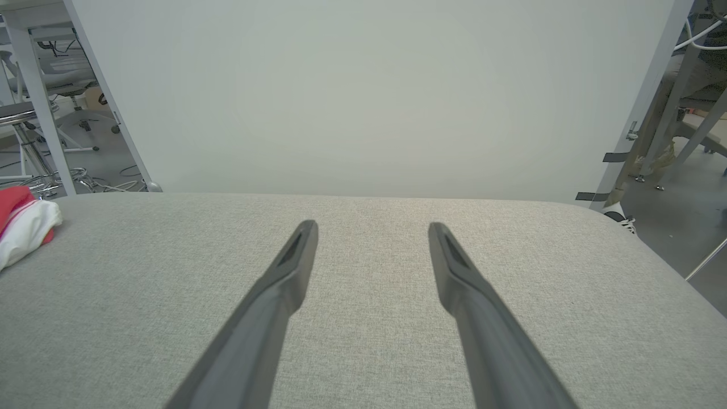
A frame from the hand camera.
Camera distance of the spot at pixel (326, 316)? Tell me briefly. The camera is 261 mm from the spot at pixel (326, 316).
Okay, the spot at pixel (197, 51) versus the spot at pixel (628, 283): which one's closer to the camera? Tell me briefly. That's the spot at pixel (628, 283).
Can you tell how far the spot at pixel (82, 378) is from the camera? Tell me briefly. It's about 216 mm away.
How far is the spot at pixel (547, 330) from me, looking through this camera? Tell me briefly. The spot at pixel (547, 330) sits about 246 mm away.
